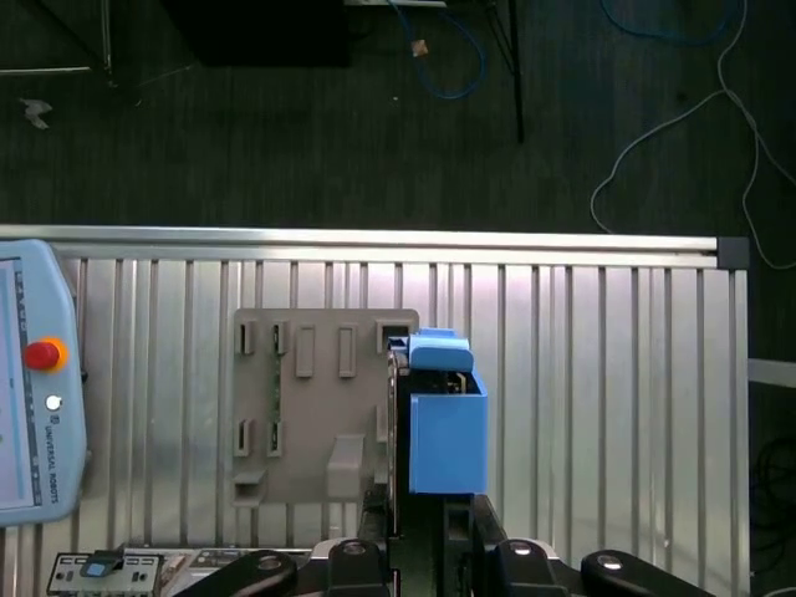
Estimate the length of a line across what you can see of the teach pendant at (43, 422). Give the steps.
Physical span ≈ 29.1 cm
Edges: (43, 243), (43, 522)
Span in pixels = 522 − 243 = 279 px
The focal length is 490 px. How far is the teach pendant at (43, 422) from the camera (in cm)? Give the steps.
Depth = focal length × physical span / span in pixels = 490 × 29.1 / 279 = 51.1 cm
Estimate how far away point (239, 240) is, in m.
0.560
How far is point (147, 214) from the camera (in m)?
1.363
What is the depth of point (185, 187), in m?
1.371
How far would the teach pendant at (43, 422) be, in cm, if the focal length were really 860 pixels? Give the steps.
Depth = focal length × physical span / span in pixels = 860 × 29.1 / 279 = 89.7 cm
